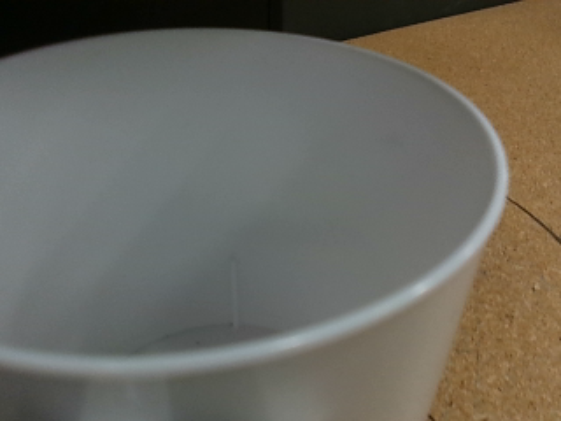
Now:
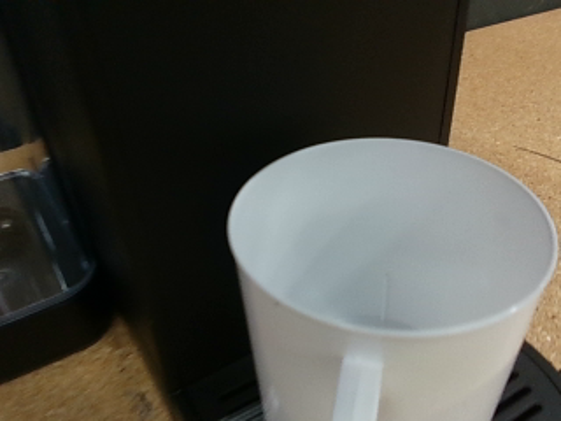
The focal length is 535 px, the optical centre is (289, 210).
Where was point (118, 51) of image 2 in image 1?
out of view
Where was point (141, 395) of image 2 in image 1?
out of view
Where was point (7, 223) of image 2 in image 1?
out of view
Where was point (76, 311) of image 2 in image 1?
out of view
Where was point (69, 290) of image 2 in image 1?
out of view
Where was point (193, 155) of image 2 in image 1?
out of view
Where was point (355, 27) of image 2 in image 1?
[138, 18]
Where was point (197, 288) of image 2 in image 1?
out of view
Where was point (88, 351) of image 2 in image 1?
out of view
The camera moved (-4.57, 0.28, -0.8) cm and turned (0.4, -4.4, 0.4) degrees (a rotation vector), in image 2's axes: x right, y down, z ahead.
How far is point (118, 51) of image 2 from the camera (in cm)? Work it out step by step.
Same point in image 1: out of view, so can't triangulate
Depth ≈ 11.8 cm
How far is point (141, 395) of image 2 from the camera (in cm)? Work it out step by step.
Same point in image 1: out of view, so can't triangulate
Depth ≈ 21.6 cm
